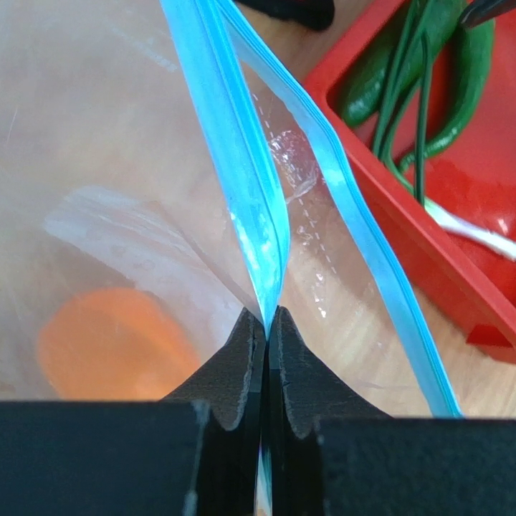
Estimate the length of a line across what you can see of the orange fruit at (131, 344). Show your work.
Actual span ≈ 8.8 cm
Edge pixels: (38, 344), (191, 344)
Span in the image = 191 - 38 = 153 px
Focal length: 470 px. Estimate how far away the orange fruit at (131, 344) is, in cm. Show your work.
Distance = focal length × actual span / span in the image = 470 × 8.8 / 153 = 27.0 cm
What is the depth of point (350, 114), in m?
0.33
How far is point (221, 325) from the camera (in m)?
0.31
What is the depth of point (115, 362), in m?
0.28
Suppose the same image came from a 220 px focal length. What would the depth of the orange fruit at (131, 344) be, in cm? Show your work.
Distance = focal length × actual span / span in the image = 220 × 8.8 / 153 = 12.7 cm
